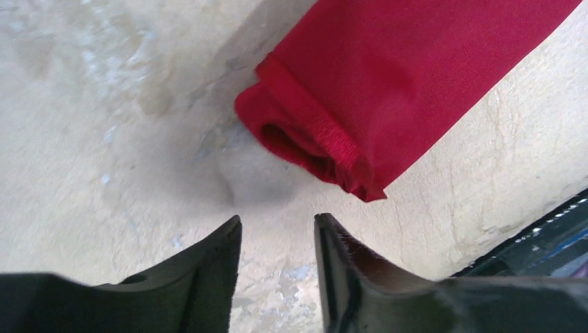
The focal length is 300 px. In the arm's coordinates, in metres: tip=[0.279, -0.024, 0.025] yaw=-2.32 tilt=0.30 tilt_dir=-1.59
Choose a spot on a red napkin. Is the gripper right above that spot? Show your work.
Red napkin: pixel (383, 66)
Going straight down, the gripper lands at: (277, 198)
Gap right in the image ≈ 0.032 m
Gap up in the image ≈ 0.079 m
Image right, in the arm's axes = (cos(yaw), sin(yaw)) = (cos(-2.32), sin(-2.32)) = (-0.681, -0.732)
Image up, in the arm's axes = (-sin(yaw), cos(yaw)) = (0.732, -0.681)
Move = gap right × image right + gap up × image up = 0.032 × (-0.681, -0.732) + 0.079 × (0.732, -0.681) = (0.036, -0.077) m
Target = tip + move = (0.279, -0.024) + (0.036, -0.077) = (0.315, -0.101) m
Length of the move = √(0.036² + (-0.077)²) = 0.085 m
Lined up (within 0.02 m)? 0.085 ≥ 0.02, so no
